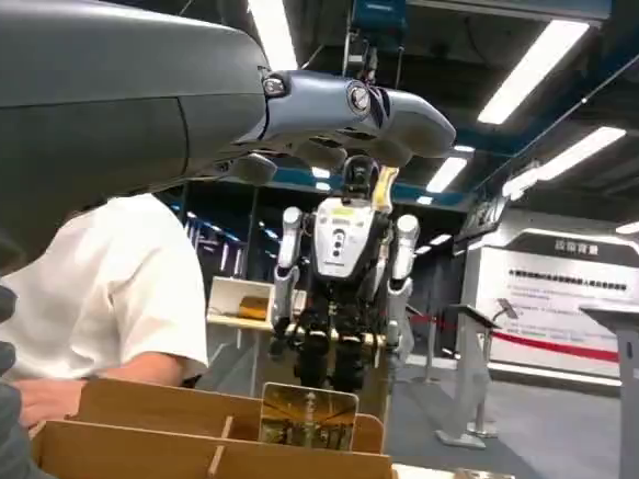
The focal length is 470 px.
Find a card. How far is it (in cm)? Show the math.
Pixel: (308, 417)
Endpoints: (261, 411), (355, 423)
Apparent size = sqrt((355 - 261)^2 + (423 - 411)^2) = 95 px
Real size ≈ 5.3 cm
Depth = focal length * real size / apparent size = 470 * 5.3 / 95 = 26.2 cm
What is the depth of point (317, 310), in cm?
199.7
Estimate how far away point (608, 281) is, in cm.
426.2
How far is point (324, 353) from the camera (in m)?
2.02
